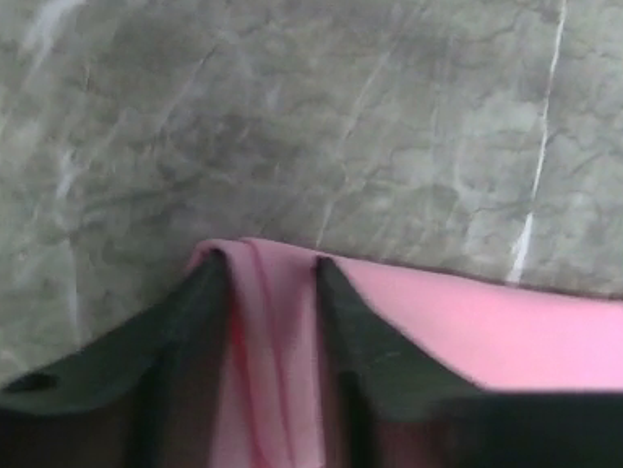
Query: Of the right or left border of the picture, which does the pink cloth @ [511, 338] sit nearer to?
Result: Right.
Query: To keep a napkin apart from the pink cloth @ [511, 338], which side of the photo, right or left, should it be placed on?
Result: Left.
